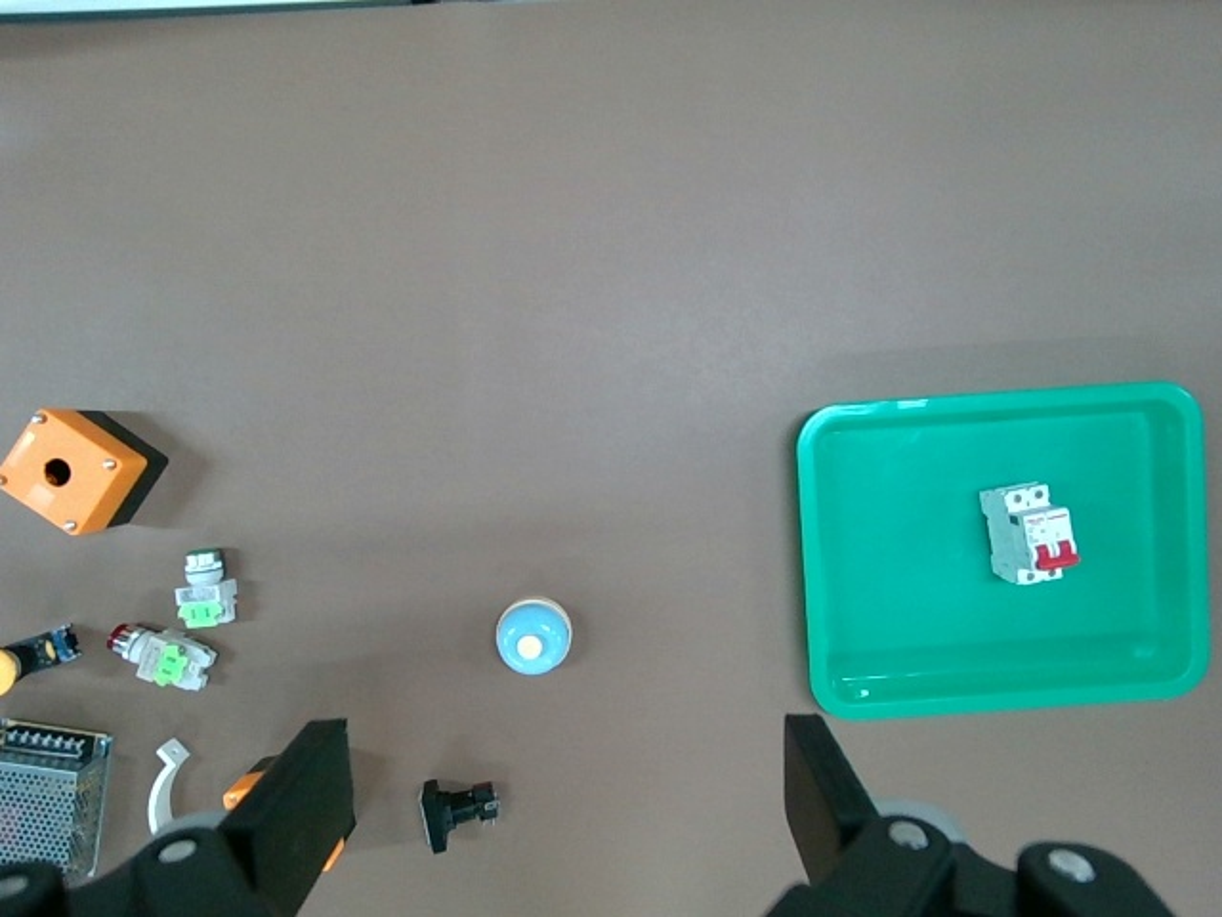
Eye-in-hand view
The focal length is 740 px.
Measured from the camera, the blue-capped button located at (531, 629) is 601mm away.
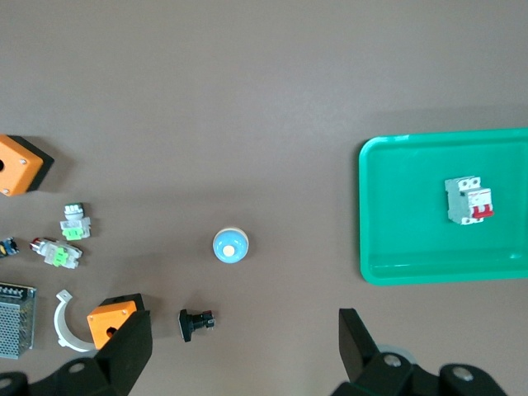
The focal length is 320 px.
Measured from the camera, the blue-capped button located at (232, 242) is 549mm away.
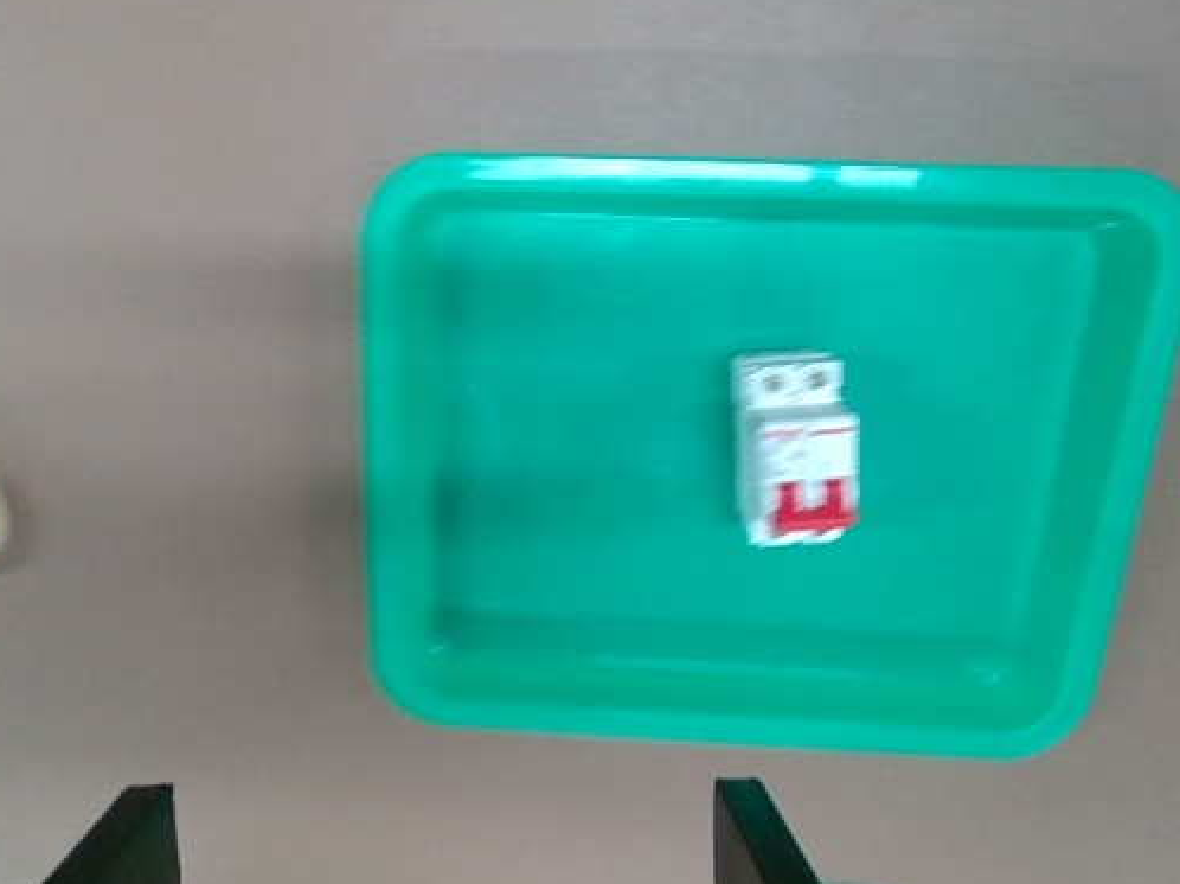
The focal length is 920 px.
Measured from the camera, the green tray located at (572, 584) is 444mm away.
